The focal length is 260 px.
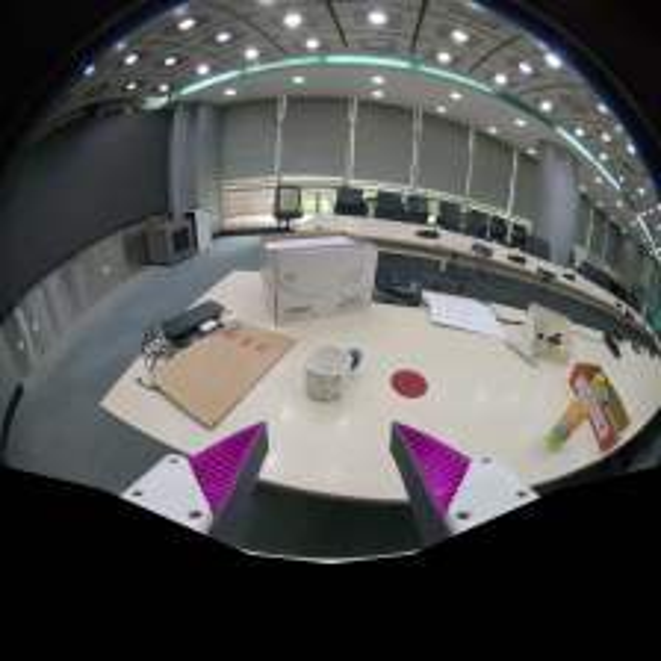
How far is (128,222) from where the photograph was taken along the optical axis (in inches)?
104.41

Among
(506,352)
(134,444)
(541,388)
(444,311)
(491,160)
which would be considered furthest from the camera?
(491,160)

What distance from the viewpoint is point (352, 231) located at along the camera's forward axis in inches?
78.25

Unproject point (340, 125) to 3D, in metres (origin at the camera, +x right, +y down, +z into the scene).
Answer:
(0.199, -4.113, 3.959)

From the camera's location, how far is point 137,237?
3.00 metres

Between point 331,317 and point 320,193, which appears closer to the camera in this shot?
point 331,317

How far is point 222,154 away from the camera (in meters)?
4.07

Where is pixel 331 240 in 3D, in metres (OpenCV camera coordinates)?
(0.003, -0.289, 0.804)

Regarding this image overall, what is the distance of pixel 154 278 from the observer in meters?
3.02

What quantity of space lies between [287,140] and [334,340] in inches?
205.21

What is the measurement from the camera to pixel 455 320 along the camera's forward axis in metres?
0.82

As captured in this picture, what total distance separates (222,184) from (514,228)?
7002 mm

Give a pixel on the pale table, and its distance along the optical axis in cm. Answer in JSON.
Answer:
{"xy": [444, 414], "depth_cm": 49.9}

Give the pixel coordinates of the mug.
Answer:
(329, 370)

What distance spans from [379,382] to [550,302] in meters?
3.61

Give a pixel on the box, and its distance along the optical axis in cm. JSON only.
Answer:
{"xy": [317, 281], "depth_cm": 72.0}

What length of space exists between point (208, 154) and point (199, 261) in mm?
2243

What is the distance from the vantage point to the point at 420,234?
79.45 inches

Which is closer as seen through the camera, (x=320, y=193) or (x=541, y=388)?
(x=541, y=388)

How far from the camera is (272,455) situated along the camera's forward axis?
0.41 m
